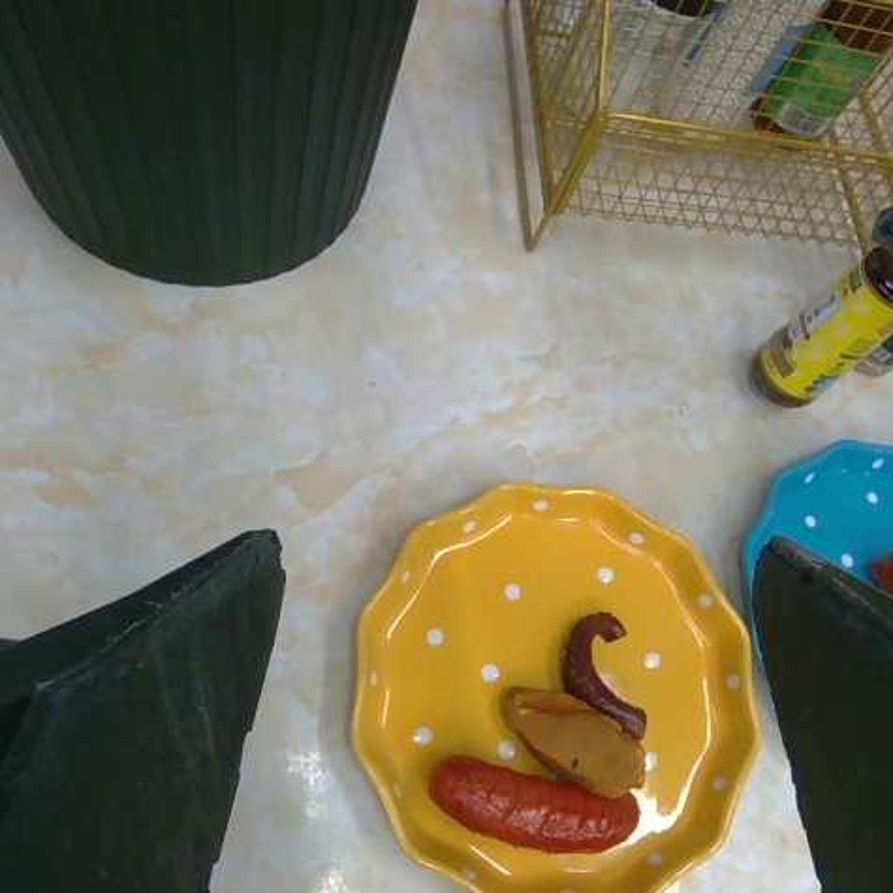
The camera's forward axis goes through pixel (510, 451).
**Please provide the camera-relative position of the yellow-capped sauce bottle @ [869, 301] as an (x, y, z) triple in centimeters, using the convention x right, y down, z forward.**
(17.8, -7.4, 40.0)

